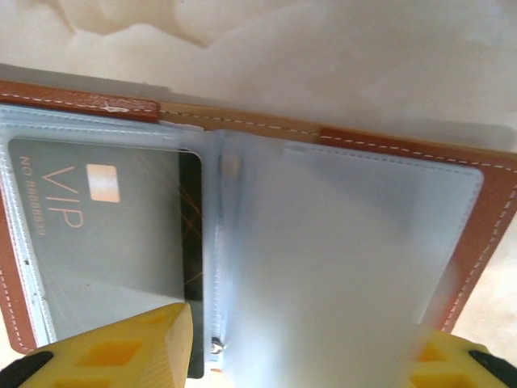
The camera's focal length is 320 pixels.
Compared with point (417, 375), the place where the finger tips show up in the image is higher.
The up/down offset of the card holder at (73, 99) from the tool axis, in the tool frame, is 59 mm up.
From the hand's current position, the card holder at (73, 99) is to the left.
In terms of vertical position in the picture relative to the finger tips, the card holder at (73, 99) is further up.
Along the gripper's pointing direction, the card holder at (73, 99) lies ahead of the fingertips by 21 mm.
